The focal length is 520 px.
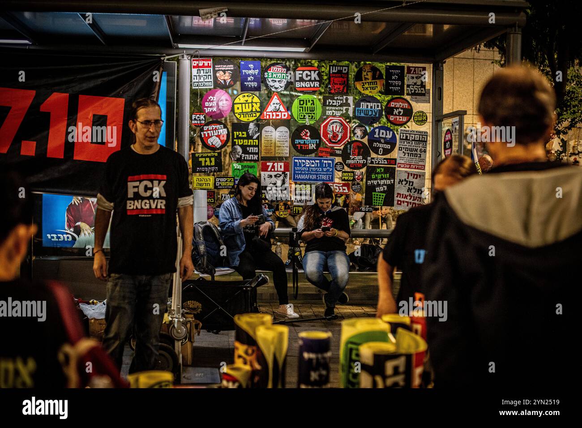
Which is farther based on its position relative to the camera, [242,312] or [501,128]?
[242,312]

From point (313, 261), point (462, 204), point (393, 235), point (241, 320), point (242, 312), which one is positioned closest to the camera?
point (462, 204)

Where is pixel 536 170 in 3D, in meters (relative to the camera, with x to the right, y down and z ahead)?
(0.79, -0.14, 1.67)

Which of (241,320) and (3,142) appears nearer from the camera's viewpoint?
(241,320)

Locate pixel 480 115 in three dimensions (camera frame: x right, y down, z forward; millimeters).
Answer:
(675, -350, 1847)

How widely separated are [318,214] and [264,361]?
221 inches

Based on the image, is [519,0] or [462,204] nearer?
[462,204]

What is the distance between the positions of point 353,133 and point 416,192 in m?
1.41

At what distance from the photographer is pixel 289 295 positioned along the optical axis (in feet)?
27.7

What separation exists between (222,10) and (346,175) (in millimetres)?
4416

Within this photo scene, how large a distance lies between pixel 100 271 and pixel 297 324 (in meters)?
3.57

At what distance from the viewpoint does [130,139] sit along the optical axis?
16.0ft

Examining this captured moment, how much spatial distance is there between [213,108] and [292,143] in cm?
136

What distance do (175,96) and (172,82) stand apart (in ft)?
0.49

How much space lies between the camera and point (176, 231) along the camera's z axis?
4.16 meters

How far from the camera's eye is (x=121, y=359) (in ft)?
12.6

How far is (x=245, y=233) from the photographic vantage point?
23.3 feet

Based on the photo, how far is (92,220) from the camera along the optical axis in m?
6.41

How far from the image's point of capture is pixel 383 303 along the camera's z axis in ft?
9.18

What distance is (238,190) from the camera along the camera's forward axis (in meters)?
7.16

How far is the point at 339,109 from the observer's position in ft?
27.5

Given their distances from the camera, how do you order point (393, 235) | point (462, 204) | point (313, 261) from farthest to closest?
point (313, 261) > point (393, 235) > point (462, 204)

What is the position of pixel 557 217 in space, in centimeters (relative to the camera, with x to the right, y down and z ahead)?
(82, 1, 160)
